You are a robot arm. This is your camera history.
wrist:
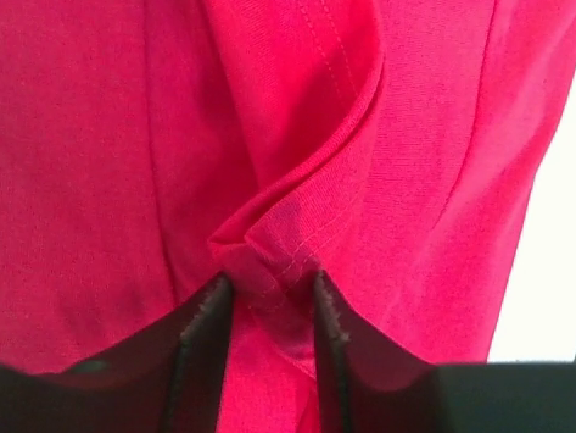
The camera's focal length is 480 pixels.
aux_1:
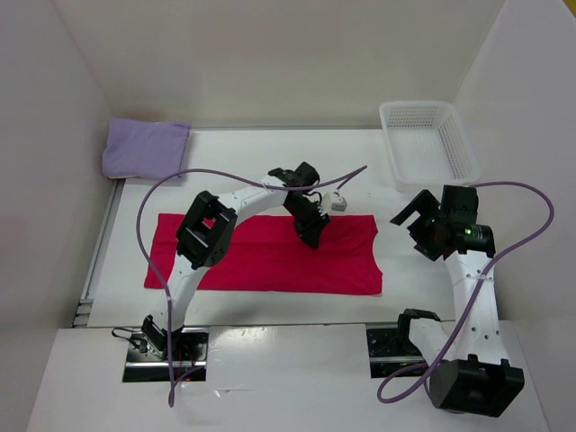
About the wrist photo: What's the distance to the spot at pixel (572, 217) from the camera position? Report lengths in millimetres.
242 millimetres
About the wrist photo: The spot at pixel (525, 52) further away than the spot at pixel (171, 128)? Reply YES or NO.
YES
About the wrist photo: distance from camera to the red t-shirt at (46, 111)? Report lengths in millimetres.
125 millimetres
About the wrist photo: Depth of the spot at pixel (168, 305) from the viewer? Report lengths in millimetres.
153 millimetres
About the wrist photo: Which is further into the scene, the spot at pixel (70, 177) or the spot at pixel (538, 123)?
the spot at pixel (538, 123)
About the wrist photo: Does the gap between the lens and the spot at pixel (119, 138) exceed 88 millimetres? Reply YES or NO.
YES
